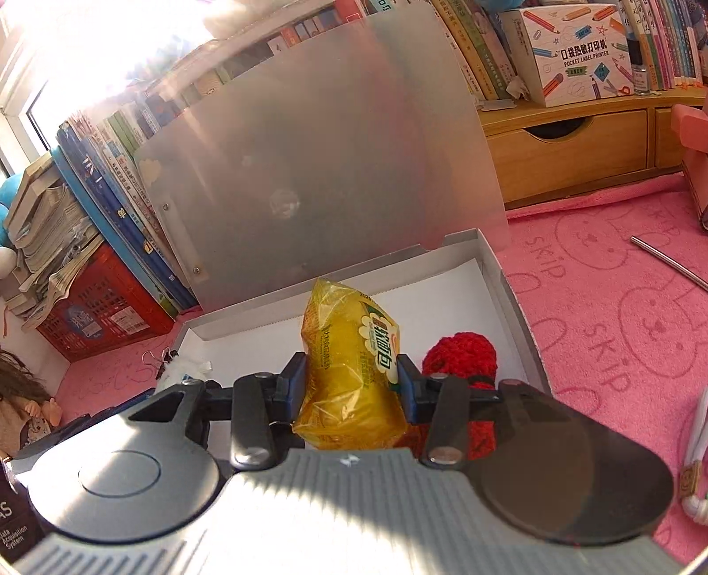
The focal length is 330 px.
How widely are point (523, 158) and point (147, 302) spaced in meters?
0.452

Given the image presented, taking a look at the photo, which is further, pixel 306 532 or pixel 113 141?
pixel 113 141

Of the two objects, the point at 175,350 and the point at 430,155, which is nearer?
the point at 430,155

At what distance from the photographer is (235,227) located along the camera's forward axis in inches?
11.71

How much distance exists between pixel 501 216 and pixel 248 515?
267 mm

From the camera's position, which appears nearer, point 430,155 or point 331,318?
point 331,318

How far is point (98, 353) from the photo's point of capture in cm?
44.3

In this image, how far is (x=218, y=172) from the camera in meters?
0.274

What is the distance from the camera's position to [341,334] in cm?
13.0

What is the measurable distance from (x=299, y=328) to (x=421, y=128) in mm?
196

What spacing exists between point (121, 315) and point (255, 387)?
411mm

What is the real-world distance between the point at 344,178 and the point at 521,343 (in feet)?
0.614

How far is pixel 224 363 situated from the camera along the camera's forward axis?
0.288m

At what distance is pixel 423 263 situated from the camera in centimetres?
25.7

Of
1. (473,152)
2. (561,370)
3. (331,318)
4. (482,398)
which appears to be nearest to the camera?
(482,398)

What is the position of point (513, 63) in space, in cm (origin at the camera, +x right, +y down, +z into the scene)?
(16.5, -22.2, 25.0)

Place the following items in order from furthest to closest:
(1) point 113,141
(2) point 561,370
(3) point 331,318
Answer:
(1) point 113,141 > (2) point 561,370 > (3) point 331,318

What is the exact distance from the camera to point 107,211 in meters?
0.294

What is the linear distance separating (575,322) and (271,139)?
0.901 feet

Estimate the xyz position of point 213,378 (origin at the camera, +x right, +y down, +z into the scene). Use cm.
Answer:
(-12.8, 9.0, 27.8)

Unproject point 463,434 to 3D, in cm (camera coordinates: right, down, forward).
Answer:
(2.5, 3.4, 6.4)

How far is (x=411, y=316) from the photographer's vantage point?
0.243m

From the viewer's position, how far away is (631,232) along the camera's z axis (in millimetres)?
204
